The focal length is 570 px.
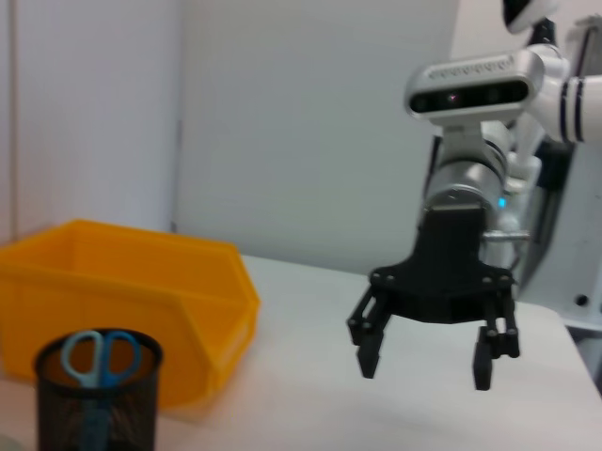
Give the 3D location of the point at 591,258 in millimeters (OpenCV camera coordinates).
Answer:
(973, 102, 1898)

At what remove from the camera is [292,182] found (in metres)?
0.911

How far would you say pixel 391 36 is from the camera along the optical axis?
0.815 metres

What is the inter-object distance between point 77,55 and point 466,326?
55.9cm

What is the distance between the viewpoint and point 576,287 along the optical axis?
1934mm

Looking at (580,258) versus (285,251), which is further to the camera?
(580,258)

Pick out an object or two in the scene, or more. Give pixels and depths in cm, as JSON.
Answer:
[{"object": "pen holder", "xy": [95, 405], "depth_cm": 35.3}, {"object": "yellow bin", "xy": [133, 292], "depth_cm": 46.7}]

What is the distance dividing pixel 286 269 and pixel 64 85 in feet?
1.347

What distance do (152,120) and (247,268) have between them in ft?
0.836

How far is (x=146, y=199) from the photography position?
0.851 metres

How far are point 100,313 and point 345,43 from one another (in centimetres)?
53.9

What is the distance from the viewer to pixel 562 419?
0.553 m

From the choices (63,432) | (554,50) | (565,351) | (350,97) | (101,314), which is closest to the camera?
(63,432)

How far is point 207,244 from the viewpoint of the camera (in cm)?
58.9

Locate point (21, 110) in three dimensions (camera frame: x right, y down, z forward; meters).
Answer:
(-0.257, -0.111, 0.544)

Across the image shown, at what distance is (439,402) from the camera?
0.559 meters

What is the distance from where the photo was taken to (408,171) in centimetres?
86.9

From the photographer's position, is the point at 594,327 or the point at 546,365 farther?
the point at 594,327
